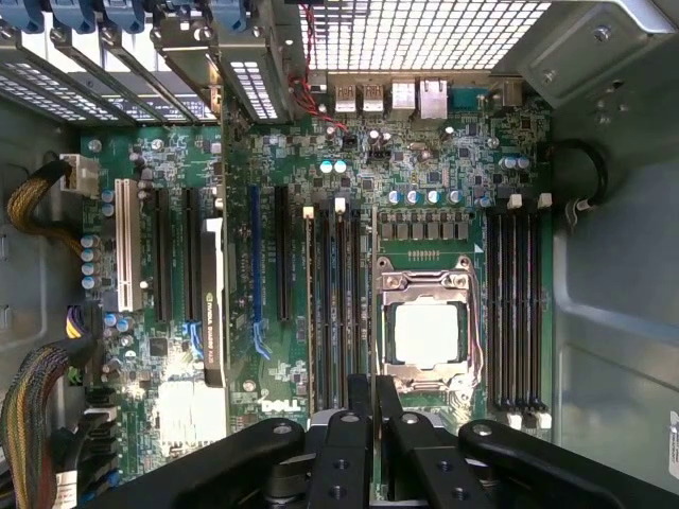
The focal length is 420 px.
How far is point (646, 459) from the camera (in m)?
0.207
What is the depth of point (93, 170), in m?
0.274
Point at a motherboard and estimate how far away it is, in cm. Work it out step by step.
Pixel: (267, 264)
Edges: (100, 303), (551, 258)
Size in the image = √((551 - 100)² + (303 - 258)²) = 453 px
Actual size ≈ 31.0 cm
Distance from the camera = focal length × actual size / size in the image = 420 × 31.0 / 453 = 28.7 cm
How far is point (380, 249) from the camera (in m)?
0.286
